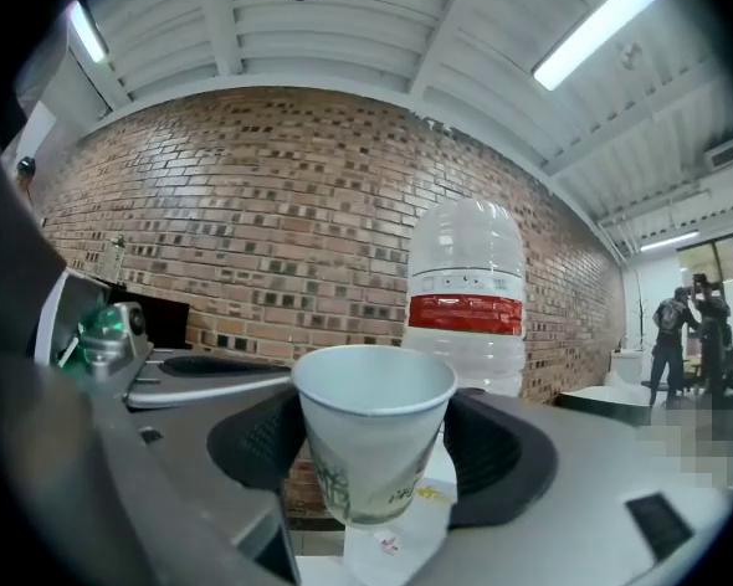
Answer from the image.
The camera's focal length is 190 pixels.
For my depth test, please say which of point (245, 255) and point (328, 390) is the farther object.
Point (245, 255).
Let me know how far beyond point (234, 384) point (411, 251) sits along the viewing direction. In millimetres, please. Roughly is fine.
299 mm.
What distance separates point (237, 274) from the camera? In millimetres, please. Roughly is fine.
626 mm.
quick check: point (501, 359) or point (290, 176) closer to cam?
Point (501, 359).
